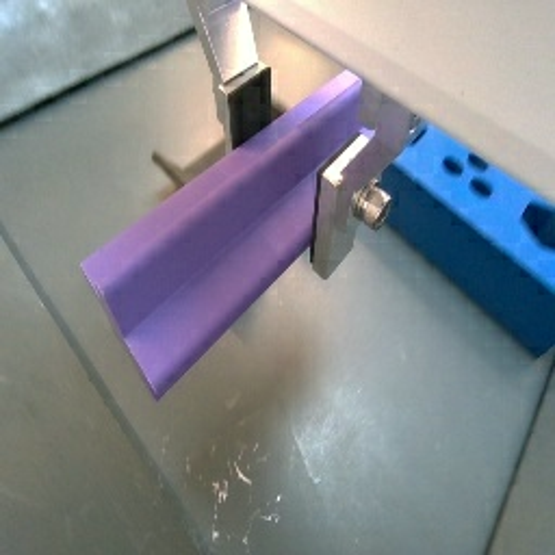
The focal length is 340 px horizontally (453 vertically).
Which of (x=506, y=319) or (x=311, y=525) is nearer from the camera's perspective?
(x=311, y=525)

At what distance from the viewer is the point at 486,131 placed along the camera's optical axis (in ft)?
0.200

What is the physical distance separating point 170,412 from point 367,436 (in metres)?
0.135

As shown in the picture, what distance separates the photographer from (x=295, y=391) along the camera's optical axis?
242 mm

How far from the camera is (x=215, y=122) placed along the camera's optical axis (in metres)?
0.378

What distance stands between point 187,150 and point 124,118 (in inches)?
3.27

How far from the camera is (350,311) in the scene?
27.6cm

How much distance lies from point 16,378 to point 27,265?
108 mm

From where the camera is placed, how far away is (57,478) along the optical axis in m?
0.170

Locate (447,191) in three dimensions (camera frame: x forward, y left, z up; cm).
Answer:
(27.5, -14.4, 5.3)

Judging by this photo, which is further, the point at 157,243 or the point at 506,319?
the point at 506,319

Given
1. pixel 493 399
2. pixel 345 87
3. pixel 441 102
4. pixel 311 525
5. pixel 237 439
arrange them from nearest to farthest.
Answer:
pixel 441 102 < pixel 345 87 < pixel 311 525 < pixel 237 439 < pixel 493 399

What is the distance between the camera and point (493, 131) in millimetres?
60

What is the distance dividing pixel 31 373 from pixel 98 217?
13.1 centimetres

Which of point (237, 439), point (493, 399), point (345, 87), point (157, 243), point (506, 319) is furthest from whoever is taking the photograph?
point (506, 319)

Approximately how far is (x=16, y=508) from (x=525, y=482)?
0.283m

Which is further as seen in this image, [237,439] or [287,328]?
[287,328]

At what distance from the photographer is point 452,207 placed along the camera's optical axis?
0.267m

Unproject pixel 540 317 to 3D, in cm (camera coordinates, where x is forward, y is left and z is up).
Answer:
(25.1, -20.2, -2.3)

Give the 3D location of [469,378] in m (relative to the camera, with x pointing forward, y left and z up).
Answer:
(0.255, -0.151, -0.058)

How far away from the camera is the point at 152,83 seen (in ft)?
1.323

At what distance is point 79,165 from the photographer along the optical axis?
33.2 centimetres

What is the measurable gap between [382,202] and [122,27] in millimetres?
421
